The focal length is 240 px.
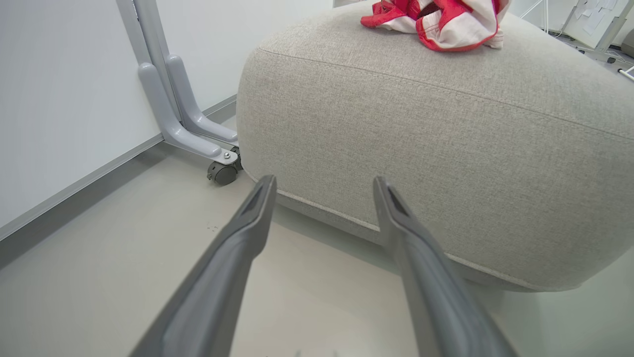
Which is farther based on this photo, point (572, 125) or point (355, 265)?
point (355, 265)

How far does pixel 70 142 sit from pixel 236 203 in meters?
0.314

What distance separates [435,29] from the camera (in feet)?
0.896

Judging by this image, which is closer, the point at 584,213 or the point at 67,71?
the point at 584,213

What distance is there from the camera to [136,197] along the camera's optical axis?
0.521m

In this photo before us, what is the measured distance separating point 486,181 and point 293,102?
24.1cm

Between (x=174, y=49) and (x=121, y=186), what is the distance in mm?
332

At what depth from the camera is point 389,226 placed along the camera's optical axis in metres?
0.088

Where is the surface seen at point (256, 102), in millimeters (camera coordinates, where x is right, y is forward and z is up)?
(-84, 340, 96)

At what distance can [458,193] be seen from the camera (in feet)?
0.920

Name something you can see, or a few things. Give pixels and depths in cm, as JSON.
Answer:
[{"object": "seat", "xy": [446, 149], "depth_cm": 26.4}]

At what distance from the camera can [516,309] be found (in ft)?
1.324

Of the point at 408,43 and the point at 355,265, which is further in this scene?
the point at 355,265

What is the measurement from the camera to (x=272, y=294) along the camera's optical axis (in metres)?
0.398

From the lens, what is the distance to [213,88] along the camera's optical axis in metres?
0.682

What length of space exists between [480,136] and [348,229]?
244mm

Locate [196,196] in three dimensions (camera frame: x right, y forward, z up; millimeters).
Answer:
(-267, 536, -55)

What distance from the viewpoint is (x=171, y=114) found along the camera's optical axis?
567 millimetres
